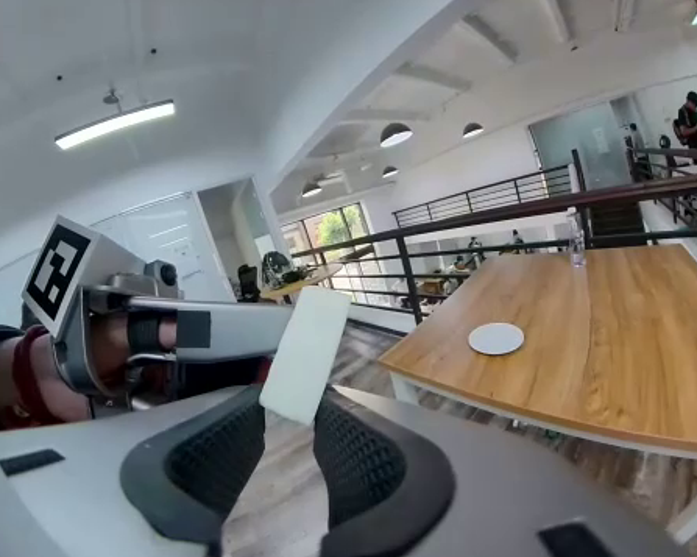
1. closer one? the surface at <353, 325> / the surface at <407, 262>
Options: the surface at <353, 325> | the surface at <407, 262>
the surface at <407, 262>
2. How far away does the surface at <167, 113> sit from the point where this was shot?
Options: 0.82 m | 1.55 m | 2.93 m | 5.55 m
1.55 m
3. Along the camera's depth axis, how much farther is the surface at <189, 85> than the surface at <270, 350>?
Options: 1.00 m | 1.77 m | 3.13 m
1.77 m
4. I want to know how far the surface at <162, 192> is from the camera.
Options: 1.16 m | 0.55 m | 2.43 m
2.43 m
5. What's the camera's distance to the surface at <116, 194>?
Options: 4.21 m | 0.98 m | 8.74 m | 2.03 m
2.03 m
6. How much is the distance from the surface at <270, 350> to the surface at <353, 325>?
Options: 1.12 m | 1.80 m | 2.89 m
2.89 m
